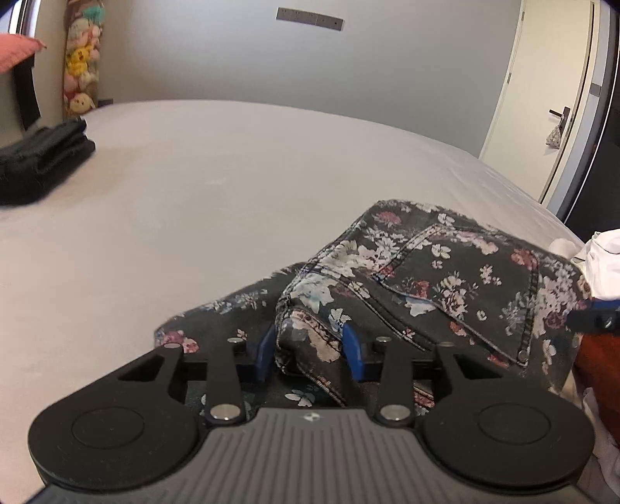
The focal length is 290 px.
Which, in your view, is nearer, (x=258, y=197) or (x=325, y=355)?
(x=325, y=355)

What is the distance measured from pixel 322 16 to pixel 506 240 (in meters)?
1.885

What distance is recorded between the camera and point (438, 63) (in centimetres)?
161.2

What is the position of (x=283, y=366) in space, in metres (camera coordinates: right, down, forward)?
(-0.017, 0.066, 0.152)

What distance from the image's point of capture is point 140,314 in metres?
0.185

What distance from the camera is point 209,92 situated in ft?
5.144

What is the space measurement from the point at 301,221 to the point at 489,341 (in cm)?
24.2

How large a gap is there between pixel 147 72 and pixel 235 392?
2082mm

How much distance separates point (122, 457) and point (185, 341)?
0.123 meters

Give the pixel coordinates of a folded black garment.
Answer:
[39,166]

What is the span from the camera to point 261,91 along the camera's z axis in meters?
1.631

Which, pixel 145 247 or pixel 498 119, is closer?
pixel 145 247

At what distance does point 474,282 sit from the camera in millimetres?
195

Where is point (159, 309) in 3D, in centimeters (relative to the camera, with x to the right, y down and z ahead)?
(-11.8, 4.5, 19.4)

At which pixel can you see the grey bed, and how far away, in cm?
(216, 185), 36.9 cm

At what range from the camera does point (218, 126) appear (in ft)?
2.032

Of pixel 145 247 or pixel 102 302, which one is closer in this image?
pixel 102 302

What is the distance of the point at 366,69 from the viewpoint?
1.624 metres

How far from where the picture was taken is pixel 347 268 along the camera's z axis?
213mm
